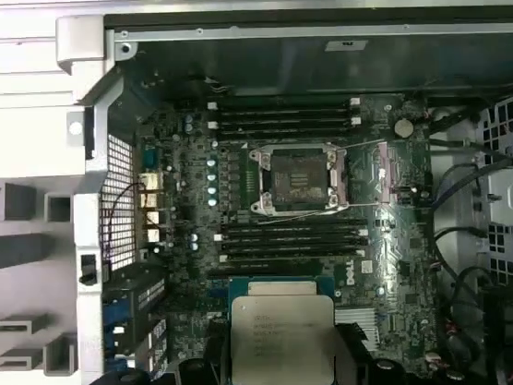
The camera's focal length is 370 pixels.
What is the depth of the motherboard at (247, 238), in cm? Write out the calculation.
Actual span ≈ 29.4 cm
Edge pixels: (143, 241), (423, 233)
Span in the image = √((423 - 143)² + (241 - 233)²) = 280 px
Depth = focal length × actual span / span in the image = 370 × 29.4 / 280 = 38.9 cm
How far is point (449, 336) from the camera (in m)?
0.382
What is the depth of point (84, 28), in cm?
24.0
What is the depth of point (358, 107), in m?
0.379
